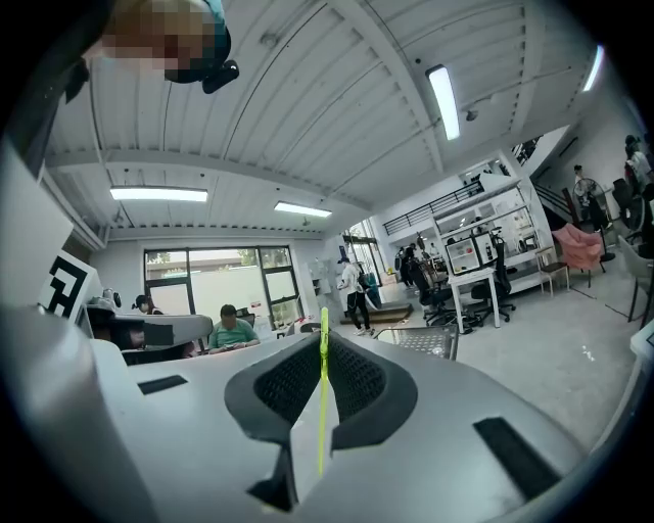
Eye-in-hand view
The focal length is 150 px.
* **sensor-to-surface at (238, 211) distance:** 2.56 m.
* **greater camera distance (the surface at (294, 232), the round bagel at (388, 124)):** Not in view.
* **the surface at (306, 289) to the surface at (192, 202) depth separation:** 2.05 m.
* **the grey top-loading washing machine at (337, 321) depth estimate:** Not found.
